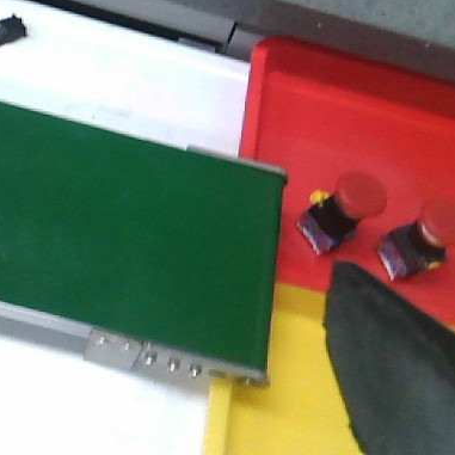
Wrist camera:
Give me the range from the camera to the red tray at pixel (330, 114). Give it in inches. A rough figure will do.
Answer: Roughly 22 in
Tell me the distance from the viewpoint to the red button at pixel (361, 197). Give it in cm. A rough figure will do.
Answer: Roughly 43 cm
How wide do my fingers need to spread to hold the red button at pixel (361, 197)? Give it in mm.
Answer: Roughly 38 mm
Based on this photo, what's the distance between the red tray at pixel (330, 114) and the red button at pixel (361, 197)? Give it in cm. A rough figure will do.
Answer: Roughly 16 cm
